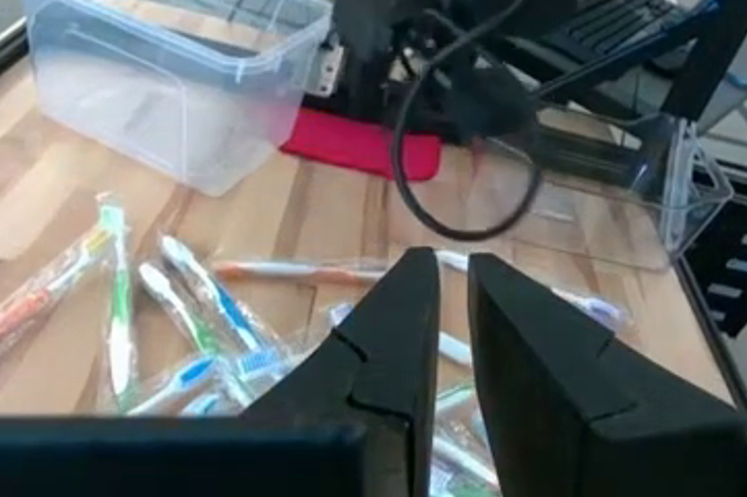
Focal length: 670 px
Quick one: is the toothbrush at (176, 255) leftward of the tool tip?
Yes.

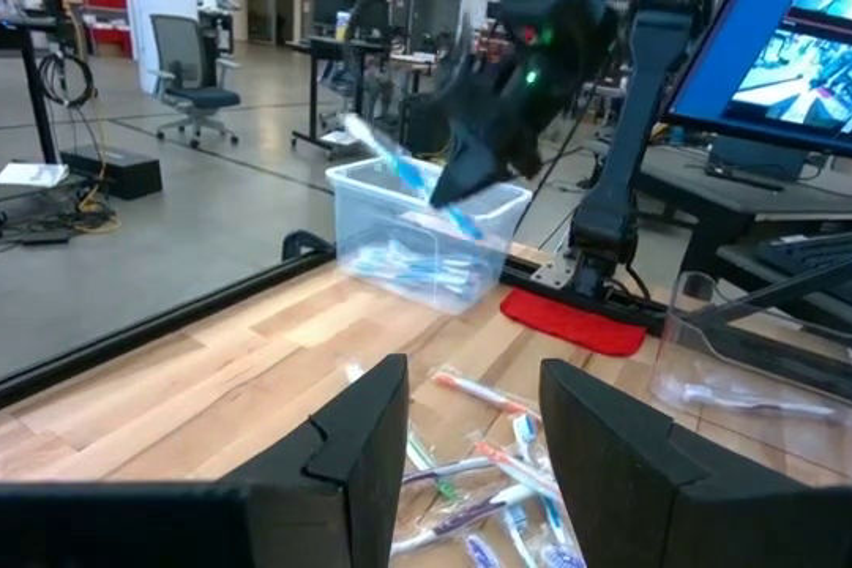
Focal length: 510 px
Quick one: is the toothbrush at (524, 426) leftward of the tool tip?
No.

